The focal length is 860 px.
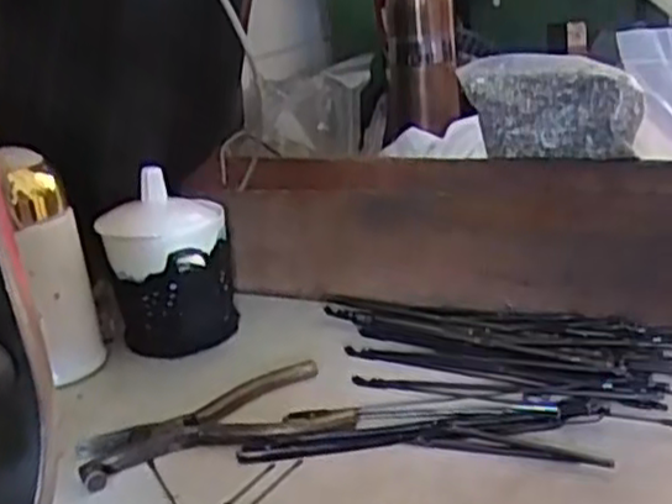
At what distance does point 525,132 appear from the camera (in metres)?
0.59

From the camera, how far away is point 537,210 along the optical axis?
59.3 centimetres

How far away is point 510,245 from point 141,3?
302 mm

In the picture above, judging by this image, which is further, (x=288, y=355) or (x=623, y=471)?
(x=288, y=355)

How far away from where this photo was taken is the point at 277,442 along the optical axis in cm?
49.2

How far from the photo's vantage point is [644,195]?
568mm

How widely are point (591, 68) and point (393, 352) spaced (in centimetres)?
22.7

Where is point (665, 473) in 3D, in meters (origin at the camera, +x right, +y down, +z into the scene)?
(0.167, 0.113, 0.439)

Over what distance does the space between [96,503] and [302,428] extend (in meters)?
0.12

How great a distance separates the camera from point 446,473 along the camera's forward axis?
1.489 ft

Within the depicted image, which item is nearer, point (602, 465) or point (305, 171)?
point (602, 465)

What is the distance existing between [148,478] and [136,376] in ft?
0.45

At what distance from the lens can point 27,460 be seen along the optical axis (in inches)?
10.18

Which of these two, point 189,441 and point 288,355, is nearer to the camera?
point 189,441

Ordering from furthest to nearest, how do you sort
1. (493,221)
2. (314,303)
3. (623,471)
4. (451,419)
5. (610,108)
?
(314,303), (493,221), (610,108), (451,419), (623,471)

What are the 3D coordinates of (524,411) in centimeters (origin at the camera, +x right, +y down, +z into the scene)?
(10.7, 9.1, 49.1)

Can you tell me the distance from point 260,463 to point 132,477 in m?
0.07

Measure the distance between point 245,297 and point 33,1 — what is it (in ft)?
0.91

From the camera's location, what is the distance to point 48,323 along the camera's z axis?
583 mm

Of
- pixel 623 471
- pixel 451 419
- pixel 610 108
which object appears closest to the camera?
pixel 623 471

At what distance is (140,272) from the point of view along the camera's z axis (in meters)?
0.60

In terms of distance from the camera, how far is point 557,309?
61.0 cm

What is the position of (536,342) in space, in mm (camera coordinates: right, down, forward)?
(128, 58, 552)
